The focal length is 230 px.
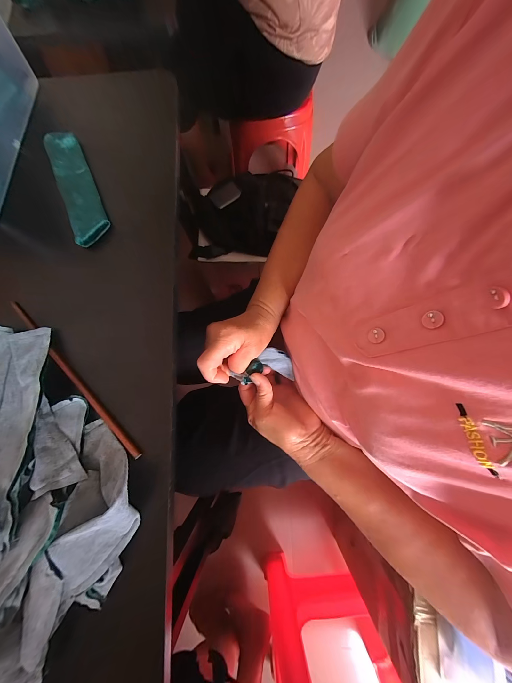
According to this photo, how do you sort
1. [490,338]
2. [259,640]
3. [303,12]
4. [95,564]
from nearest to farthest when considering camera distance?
1. [490,338]
2. [95,564]
3. [303,12]
4. [259,640]

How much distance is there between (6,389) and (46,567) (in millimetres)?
172

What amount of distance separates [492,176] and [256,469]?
401 millimetres

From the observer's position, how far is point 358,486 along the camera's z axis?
0.821 ft

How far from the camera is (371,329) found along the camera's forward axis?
0.19 meters

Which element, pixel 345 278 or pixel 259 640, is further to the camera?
pixel 259 640

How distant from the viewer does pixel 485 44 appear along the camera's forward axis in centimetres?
12.5

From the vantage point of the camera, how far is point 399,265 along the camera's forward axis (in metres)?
0.17

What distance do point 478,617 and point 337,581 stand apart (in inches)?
29.73

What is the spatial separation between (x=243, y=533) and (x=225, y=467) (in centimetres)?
80.5

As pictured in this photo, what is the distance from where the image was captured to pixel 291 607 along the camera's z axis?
67.2cm

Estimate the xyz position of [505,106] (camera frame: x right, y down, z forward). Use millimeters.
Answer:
(131, -124, 121)

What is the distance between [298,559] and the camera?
0.84 metres

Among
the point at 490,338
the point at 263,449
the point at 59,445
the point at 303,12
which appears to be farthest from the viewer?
the point at 303,12

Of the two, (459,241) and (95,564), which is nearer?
(459,241)

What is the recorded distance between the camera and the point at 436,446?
0.524 feet

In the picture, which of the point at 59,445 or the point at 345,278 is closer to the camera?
the point at 345,278

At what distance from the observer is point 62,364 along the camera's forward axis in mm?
256

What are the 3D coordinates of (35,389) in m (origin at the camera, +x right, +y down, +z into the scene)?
(-0.225, 0.050, 0.235)

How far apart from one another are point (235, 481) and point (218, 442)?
68mm

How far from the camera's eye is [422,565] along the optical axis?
0.714 feet

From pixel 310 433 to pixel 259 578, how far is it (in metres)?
0.97

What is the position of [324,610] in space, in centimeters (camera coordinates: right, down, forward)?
(19.6, 77.0, 65.7)
